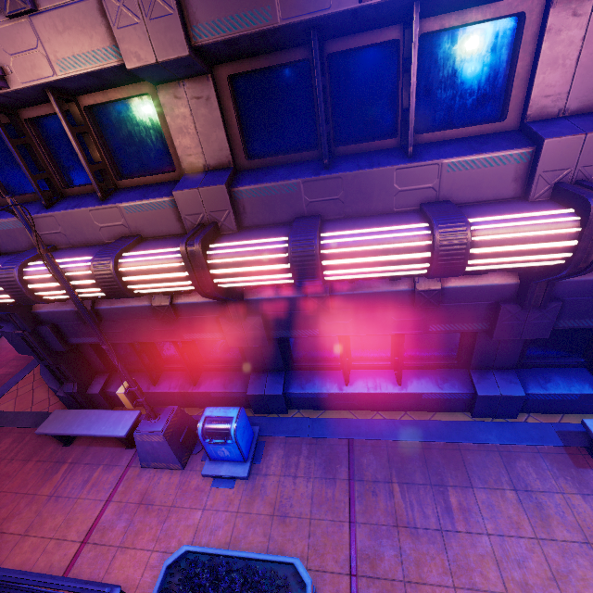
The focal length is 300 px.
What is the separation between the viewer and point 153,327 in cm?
641

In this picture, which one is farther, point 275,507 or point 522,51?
point 275,507

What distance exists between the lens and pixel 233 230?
476 cm

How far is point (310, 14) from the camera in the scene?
3.34 meters

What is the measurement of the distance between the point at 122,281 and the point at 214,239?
1621 mm

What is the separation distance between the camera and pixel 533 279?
439cm

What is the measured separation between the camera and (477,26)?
3721 millimetres

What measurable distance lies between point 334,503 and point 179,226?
5718 millimetres

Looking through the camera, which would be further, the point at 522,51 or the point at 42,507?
the point at 42,507

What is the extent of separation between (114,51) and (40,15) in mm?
931

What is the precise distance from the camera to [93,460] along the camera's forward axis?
23.0ft

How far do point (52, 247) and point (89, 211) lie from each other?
1204mm

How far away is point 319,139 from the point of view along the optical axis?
4484mm

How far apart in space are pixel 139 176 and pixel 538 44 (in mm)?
6014

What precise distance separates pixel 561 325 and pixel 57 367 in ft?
35.8

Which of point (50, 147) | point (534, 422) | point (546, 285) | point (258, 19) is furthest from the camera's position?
point (534, 422)

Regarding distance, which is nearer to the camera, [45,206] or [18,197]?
[45,206]

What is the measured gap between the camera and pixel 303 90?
170 inches

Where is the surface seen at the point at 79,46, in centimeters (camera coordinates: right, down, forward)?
(-278, -319, 379)

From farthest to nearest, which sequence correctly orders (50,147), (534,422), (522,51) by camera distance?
(534,422) → (50,147) → (522,51)

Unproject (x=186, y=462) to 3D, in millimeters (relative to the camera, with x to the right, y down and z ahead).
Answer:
(-2445, 3703, 6602)

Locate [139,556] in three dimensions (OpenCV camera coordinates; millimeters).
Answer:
(-2797, 4629, 5281)

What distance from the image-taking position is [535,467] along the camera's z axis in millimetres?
5492
